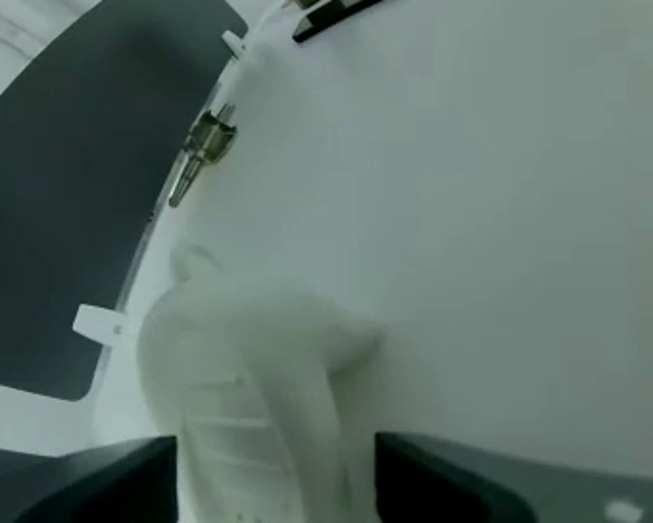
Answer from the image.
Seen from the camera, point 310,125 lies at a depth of 236 millimetres.
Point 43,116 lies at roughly 217 millimetres from the camera.
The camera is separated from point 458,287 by 115 millimetres.
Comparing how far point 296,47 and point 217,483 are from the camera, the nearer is point 217,483.
